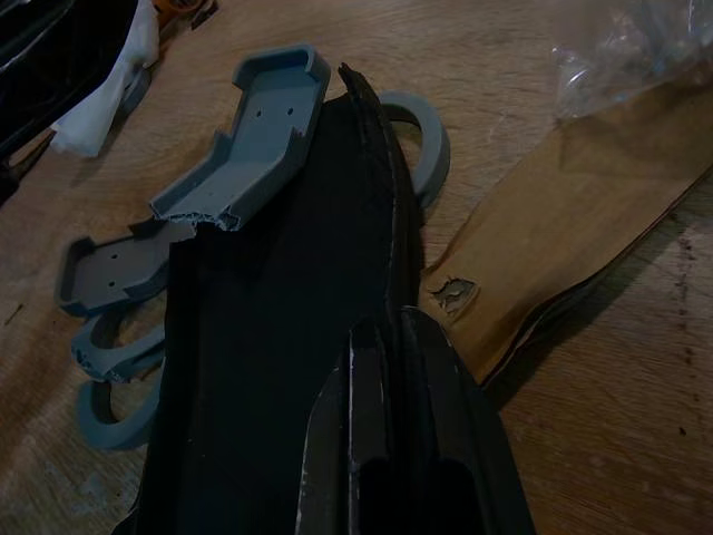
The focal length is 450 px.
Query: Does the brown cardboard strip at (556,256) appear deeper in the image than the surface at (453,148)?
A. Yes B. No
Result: B. No
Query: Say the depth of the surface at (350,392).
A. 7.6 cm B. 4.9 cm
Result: A. 7.6 cm
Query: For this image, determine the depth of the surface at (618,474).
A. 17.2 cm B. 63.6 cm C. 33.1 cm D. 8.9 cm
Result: D. 8.9 cm
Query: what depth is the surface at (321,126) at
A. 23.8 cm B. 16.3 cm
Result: B. 16.3 cm
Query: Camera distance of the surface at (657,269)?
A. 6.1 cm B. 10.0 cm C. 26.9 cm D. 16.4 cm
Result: B. 10.0 cm
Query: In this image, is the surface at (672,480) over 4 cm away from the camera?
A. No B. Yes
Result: B. Yes
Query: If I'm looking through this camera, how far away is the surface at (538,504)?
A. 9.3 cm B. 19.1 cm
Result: A. 9.3 cm
